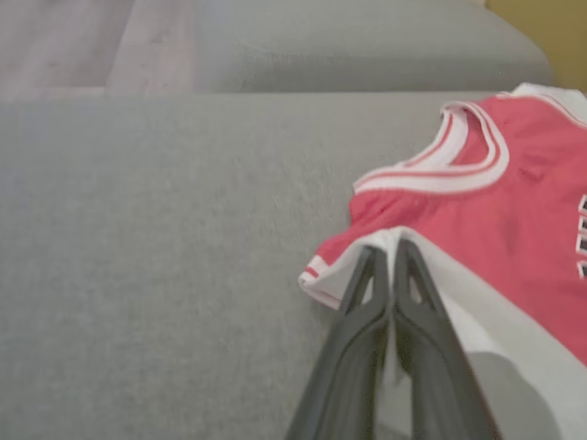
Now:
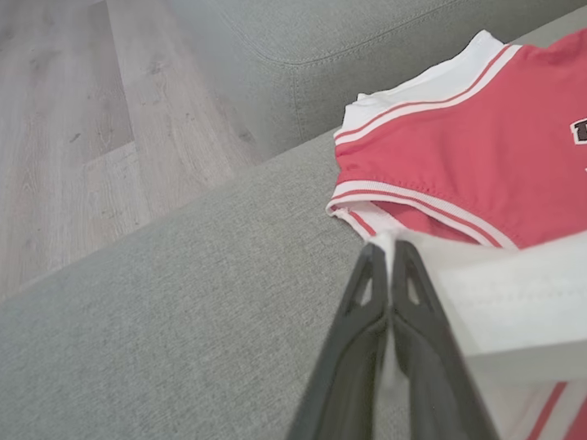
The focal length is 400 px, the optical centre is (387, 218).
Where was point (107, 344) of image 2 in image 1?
out of view
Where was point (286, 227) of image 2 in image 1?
[157, 120]
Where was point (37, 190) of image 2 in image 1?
out of view
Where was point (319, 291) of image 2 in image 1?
[149, 158]
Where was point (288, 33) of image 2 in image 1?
[262, 28]
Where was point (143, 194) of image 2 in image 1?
hidden
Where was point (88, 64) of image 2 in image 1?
[99, 14]
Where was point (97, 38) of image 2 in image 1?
out of view
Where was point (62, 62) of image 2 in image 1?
[76, 3]
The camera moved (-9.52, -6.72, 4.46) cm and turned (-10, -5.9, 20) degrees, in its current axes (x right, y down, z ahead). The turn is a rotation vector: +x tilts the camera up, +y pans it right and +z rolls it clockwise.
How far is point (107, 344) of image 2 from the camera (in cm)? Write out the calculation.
Same point in image 1: out of view, so can't triangulate
Depth ≈ 20.7 cm
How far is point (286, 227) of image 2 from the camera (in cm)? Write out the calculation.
Same point in image 1: (157, 120)
Lens distortion: small
Corrected for the turn = (157, 120) rotated by (10, 5.9, -20) degrees = (170, 130)
Shift in x = 170 − 286 = -116 px
Pixels from centre = 170 − 387 = -217 px
Depth = (focal length × move right − pixels from centre × move ahead) / shift = (400 × (-9.52) − (-217) × 4.46) / (-116) = (-3808 − (-967.82)) / (-116) = -2840.18 / (-116) = 24.5 cm
